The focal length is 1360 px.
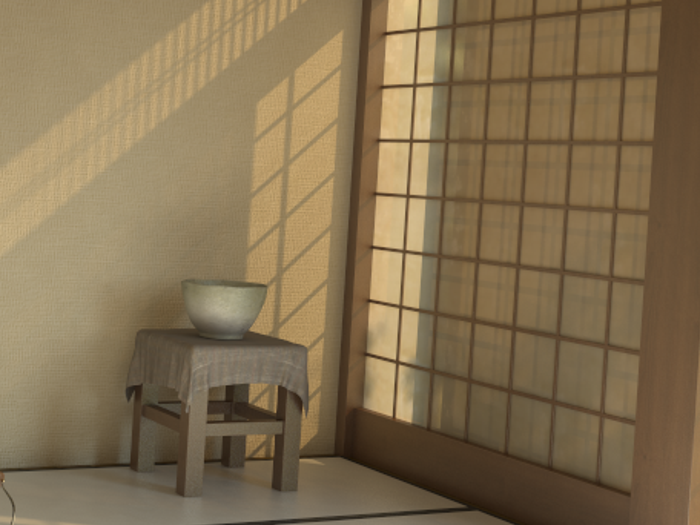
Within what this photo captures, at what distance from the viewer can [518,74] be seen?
5.60 metres

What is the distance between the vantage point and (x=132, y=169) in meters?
5.79

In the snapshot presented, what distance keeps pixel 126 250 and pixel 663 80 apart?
233cm

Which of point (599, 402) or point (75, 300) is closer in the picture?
point (599, 402)

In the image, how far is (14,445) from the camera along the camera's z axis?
560cm

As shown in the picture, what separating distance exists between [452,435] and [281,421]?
0.79 m

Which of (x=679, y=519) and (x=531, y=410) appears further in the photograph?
(x=531, y=410)

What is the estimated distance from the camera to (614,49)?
5.16 meters

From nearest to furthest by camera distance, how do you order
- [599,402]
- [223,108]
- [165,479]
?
[599,402], [165,479], [223,108]

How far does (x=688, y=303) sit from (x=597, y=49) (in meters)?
1.07

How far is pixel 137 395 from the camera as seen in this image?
5712 mm

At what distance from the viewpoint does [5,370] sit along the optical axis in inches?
219

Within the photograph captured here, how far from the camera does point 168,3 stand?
5.82 meters

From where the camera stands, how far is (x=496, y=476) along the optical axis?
18.4ft

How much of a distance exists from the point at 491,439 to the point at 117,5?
2386mm

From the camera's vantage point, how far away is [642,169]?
5038 millimetres

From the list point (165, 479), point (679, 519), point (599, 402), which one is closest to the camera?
point (679, 519)

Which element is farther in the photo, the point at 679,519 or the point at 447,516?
the point at 447,516

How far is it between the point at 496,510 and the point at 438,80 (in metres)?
1.84

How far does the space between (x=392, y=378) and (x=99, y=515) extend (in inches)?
69.8

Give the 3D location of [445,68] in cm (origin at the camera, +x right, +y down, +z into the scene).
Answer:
(42, -85, 599)

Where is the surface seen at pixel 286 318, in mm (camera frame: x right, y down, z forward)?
(-294, 256, 6285)

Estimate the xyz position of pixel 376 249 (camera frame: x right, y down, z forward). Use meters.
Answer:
(0.12, -0.06, 6.39)
